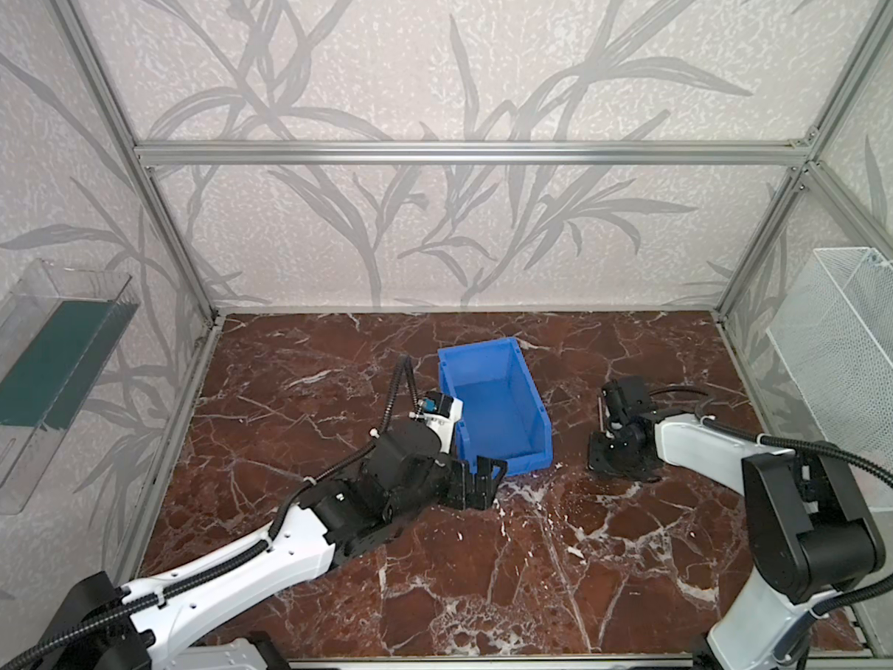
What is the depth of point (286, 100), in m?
0.913
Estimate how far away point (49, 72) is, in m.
0.783
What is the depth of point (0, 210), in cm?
70.1
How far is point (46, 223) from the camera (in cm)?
78.5
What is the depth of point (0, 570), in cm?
70.2
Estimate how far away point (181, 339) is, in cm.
118.0
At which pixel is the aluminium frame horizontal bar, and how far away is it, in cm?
(759, 153), 95.6 cm
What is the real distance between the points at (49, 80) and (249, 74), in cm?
27.8
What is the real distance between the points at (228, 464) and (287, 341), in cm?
30.5
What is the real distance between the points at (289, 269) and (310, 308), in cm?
10.7
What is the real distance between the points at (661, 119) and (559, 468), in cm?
64.0
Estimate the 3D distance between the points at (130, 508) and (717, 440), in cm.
96.7
